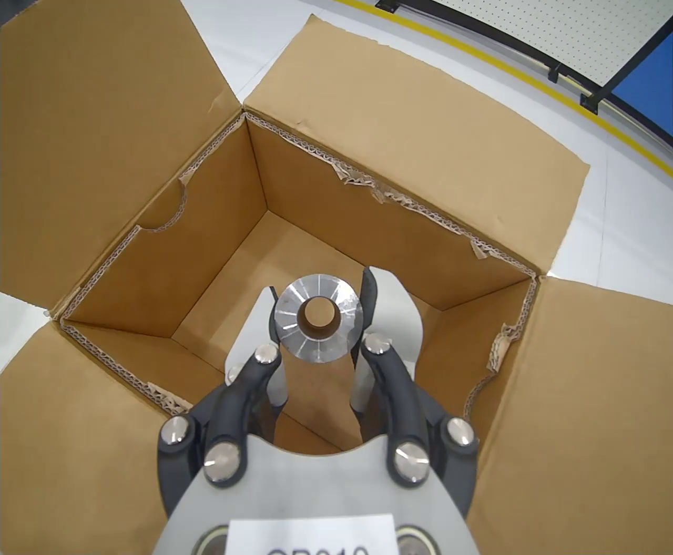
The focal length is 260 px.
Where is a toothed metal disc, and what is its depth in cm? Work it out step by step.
Position in the image: (326, 343)
Endpoints: (278, 332), (360, 304)
Size in pixels = sqrt((360 - 278)^2 + (332 - 304)^2) = 87 px
True size: about 3.6 cm
Depth = focal length * true size / size in pixels = 260 * 3.6 / 87 = 10.8 cm
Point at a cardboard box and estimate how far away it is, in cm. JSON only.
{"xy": [155, 201], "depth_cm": 20.1}
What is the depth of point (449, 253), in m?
0.240
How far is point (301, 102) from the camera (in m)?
0.224
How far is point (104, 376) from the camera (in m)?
0.158
